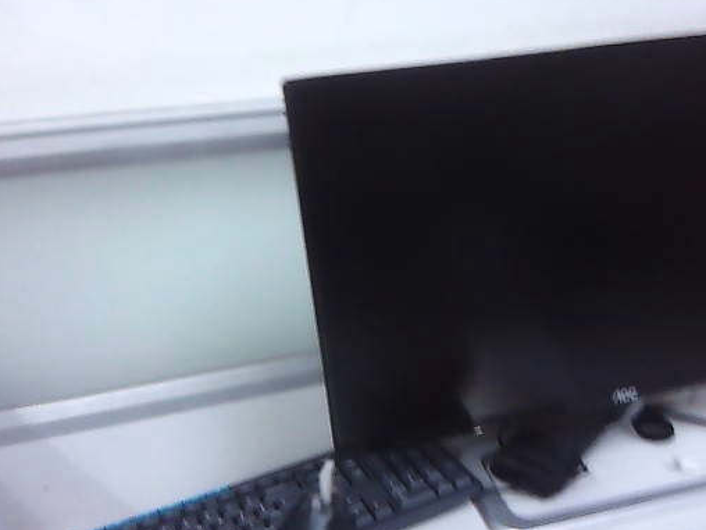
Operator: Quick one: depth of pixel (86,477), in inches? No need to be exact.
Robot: 27 inches.
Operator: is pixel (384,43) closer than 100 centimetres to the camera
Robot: Yes.
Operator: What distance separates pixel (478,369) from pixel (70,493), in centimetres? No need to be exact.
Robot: 46 centimetres.
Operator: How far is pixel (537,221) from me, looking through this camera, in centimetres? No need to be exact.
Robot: 52 centimetres.
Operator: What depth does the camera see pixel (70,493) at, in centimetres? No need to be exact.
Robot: 70 centimetres.
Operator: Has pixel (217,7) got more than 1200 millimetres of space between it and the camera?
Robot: No.
